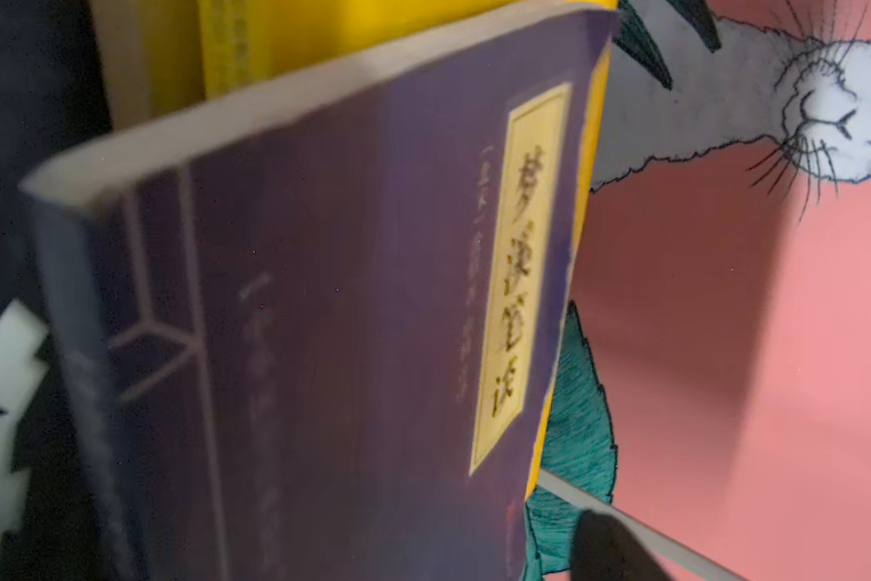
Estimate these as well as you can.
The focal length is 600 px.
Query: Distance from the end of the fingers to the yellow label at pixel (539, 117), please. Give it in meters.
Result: around 0.083 meters
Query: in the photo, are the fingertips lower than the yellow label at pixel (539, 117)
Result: yes
